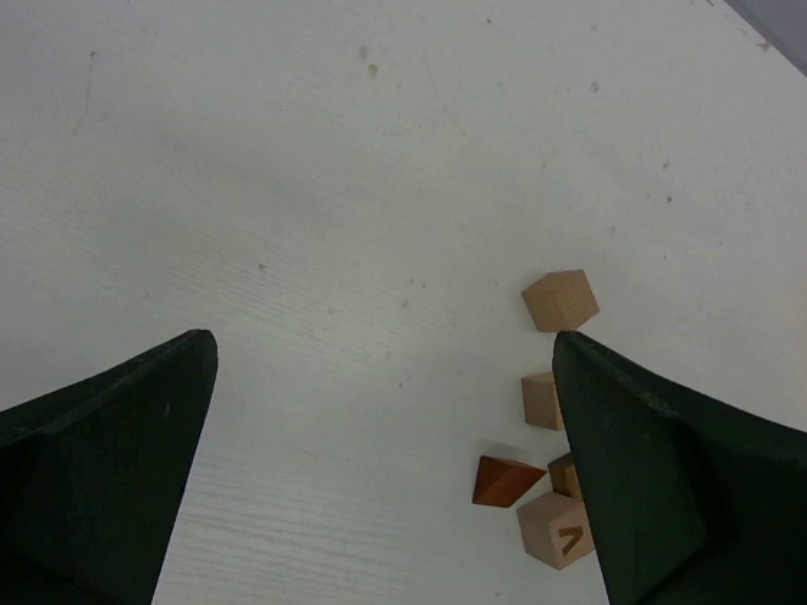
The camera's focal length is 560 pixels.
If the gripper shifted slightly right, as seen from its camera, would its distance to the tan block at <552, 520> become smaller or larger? smaller
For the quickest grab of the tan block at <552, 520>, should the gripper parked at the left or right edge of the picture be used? right
